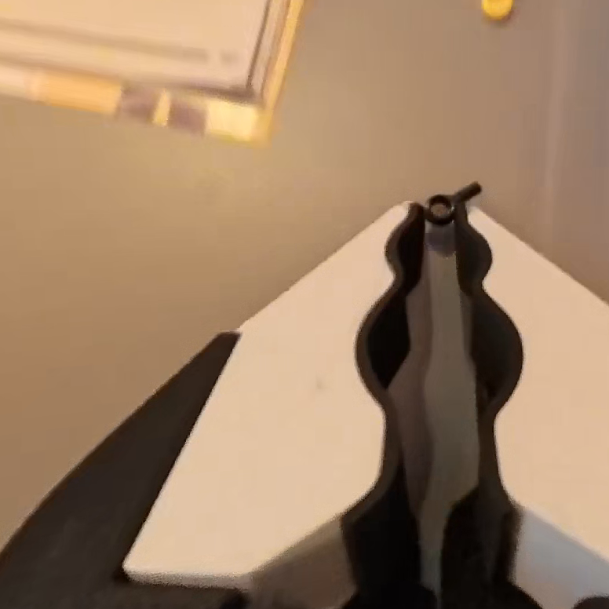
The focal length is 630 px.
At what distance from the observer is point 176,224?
160 millimetres

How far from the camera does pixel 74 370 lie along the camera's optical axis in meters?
0.154

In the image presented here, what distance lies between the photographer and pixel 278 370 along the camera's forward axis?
9.2 cm

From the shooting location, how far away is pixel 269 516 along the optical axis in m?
0.072

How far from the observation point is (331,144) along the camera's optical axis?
0.162 meters

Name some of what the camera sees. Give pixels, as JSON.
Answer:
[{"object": "small black pin", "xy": [441, 202]}]

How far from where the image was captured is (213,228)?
159mm

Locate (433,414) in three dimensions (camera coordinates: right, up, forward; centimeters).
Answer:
(3.1, -2.6, 14.6)

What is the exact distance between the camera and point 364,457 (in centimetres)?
7.7

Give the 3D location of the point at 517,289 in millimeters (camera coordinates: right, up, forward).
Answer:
(36, 2, 100)

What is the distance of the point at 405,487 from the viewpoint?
0.142 meters
